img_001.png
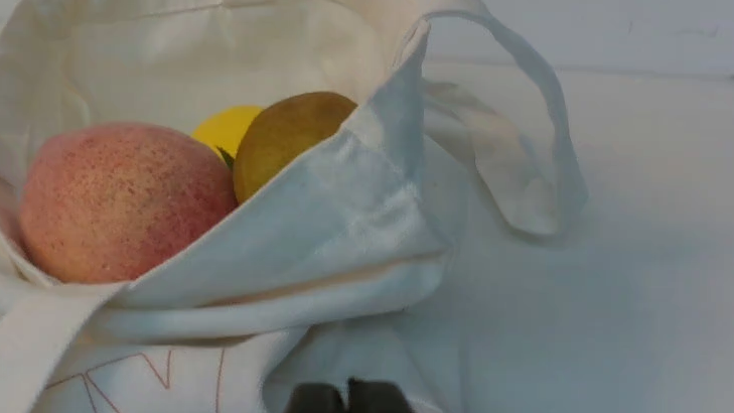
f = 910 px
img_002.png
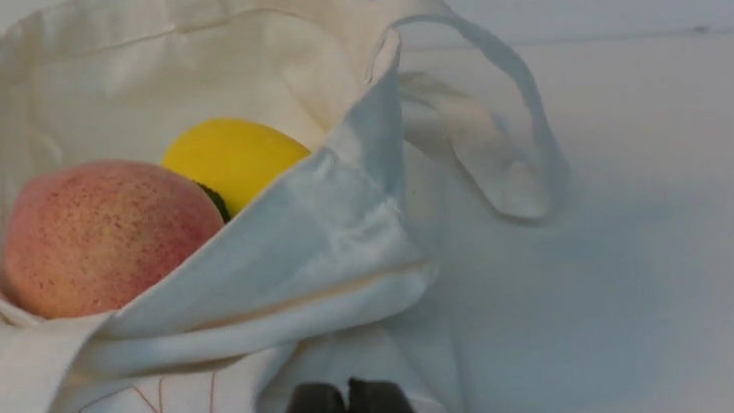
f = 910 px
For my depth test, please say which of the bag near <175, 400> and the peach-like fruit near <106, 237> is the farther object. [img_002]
The peach-like fruit.
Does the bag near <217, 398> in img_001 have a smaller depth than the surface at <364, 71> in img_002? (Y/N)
Y.
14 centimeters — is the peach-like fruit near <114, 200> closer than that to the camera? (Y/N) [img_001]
N.
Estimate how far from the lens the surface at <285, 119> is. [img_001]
30.6 centimeters.
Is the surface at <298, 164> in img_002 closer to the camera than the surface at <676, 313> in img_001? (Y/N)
Y.
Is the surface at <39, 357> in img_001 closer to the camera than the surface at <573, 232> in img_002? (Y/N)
Y.
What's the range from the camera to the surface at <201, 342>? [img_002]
25.1 centimeters.
